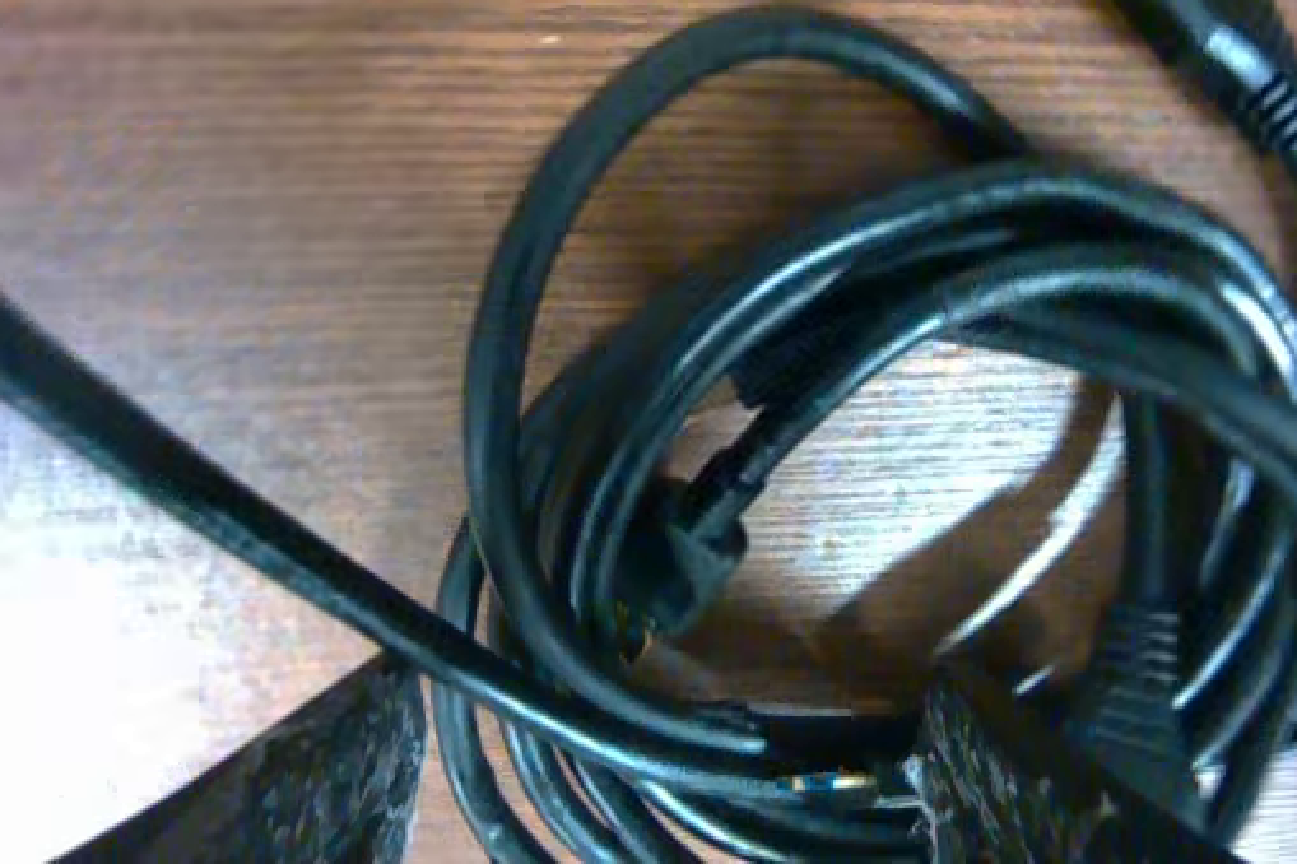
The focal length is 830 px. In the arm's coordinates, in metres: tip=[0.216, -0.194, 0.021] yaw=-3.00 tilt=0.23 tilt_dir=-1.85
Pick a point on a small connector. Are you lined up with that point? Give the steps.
Small connector: at (689, 546)
Where the gripper would land: (669, 614)
Error right in the image ≈ 0.002 m
Error up in the image ≈ 0.010 m
Image right, in the arm's axes = (cos(yaw), sin(yaw)) = (cos(-3.00), sin(-3.00)) = (-0.990, -0.141)
Image up, in the arm's axes = (-sin(yaw), cos(yaw)) = (0.141, -0.990)
Move = error right · image right + error up · image up = 0.002 · (-0.990, -0.141) + 0.010 · (0.141, -0.990) = (-0.001, -0.010) m
Target = tip + move = (0.216, -0.194) + (-0.001, -0.010) = (0.215, -0.204) m
Distance to move = √((-0.001)² + (-0.010)²) = 0.010 m
Lined up (within 0.02 m)? 0.010 < 0.02, so yes
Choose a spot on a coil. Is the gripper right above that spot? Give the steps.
Coil: at (893, 406)
Where the gripper would land: (669, 614)
Error right in the image ≈ 0.034 m
Error up in the image ≈ 0.025 m
Image right, in the arm's axes = (cos(yaw), sin(yaw)) = (cos(-3.00), sin(-3.00)) = (-0.990, -0.141)
Image up, in the arm's axes = (-sin(yaw), cos(yaw)) = (0.141, -0.990)
Move = error right · image right + error up · image up = 0.034 · (-0.990, -0.141) + 0.025 · (0.141, -0.990) = (-0.030, -0.030) m
Target = tip + move = (0.216, -0.194) + (-0.030, -0.030) = (0.186, -0.224) m
Distance to move = √((-0.030)² + (-0.030)²) = 0.042 m
Lined up (within 0.02 m)? 0.042 ≥ 0.02, so no
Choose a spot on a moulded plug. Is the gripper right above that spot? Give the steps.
Moulded plug: at (1198, 26)
Where the gripper would land: (669, 614)
Error right in the image ≈ 0.070 m
Error up in the image ≈ 0.078 m
Image right, in the arm's axes = (cos(yaw), sin(yaw)) = (cos(-3.00), sin(-3.00)) = (-0.990, -0.141)
Image up, in the arm's axes = (-sin(yaw), cos(yaw)) = (0.141, -0.990)
Move = error right · image right + error up · image up = 0.070 · (-0.990, -0.141) + 0.078 · (0.141, -0.990) = (-0.058, -0.087) m
Target = tip + move = (0.216, -0.194) + (-0.058, -0.087) = (0.158, -0.281) m
Distance to move = √((-0.058)² + (-0.087)²) = 0.105 m
Lined up (within 0.02 m)? 0.105 ≥ 0.02, so no
